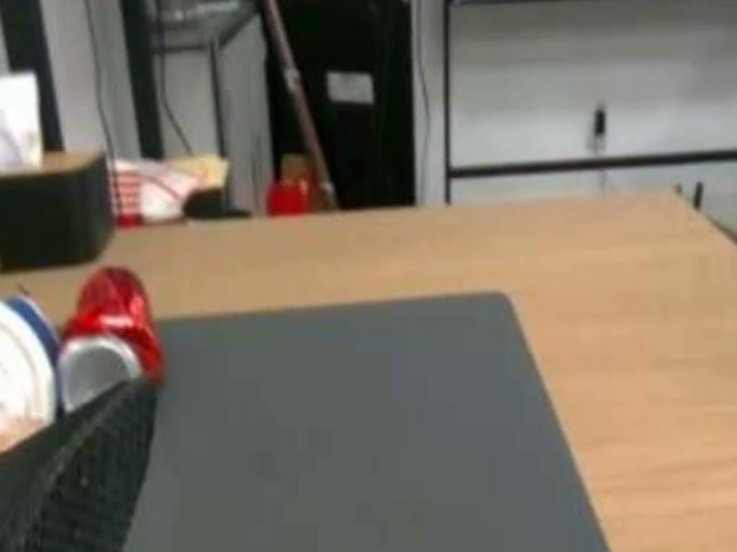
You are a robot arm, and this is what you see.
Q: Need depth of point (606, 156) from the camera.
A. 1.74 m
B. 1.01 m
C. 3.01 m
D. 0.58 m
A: C.
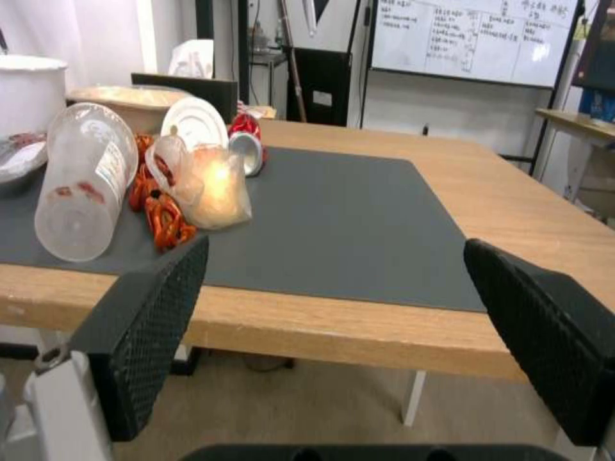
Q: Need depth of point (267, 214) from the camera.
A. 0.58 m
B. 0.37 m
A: B.
